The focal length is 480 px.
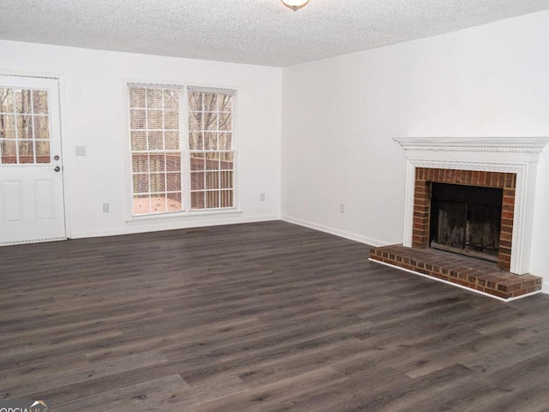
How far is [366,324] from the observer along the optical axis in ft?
11.5

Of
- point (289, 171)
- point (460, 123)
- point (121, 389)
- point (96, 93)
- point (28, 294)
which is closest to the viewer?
point (121, 389)

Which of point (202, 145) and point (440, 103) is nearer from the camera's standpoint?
point (440, 103)

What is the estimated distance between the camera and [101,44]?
233 inches

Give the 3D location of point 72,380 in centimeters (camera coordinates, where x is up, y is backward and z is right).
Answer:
(-97, -264, -112)

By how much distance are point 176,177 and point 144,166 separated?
500 millimetres

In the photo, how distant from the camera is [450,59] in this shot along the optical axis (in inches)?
197

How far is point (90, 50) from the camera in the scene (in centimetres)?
622

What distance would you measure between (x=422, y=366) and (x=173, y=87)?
5372 millimetres

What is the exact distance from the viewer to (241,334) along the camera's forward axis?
330 centimetres

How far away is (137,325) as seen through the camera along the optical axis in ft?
11.3

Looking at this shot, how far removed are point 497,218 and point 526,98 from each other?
1.18 meters

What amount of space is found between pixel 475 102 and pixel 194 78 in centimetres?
397

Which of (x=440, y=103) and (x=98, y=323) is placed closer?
(x=98, y=323)

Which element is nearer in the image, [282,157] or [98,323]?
[98,323]

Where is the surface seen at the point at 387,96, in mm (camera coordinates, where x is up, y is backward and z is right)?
(1339, -5789, 1372)

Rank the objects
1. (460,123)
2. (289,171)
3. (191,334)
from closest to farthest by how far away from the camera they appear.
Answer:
(191,334) → (460,123) → (289,171)

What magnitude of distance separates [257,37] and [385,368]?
13.0 feet

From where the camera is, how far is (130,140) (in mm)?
6642

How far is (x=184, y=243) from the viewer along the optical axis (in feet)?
20.0

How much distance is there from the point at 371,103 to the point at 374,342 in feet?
11.9

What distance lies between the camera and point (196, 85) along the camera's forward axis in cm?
701

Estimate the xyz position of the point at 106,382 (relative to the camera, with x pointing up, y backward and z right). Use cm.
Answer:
(-98, -263, -93)
